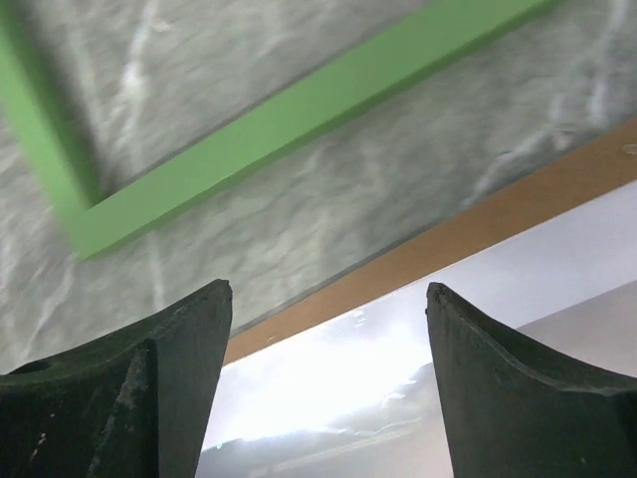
[INFO] depth of the point at (x=133, y=187): 21.0 cm.
[INFO] measured distance the point at (x=234, y=178) to the point at (x=133, y=187): 4.9 cm.
[INFO] measured depth of the point at (x=106, y=99): 23.0 cm.
[INFO] estimated depth of the point at (x=234, y=178): 20.3 cm.
[INFO] Distance (the point at (x=514, y=215), the point at (x=106, y=99)): 20.9 cm.
[INFO] farthest of the point at (x=487, y=365) and the point at (x=280, y=414): The point at (x=280, y=414).
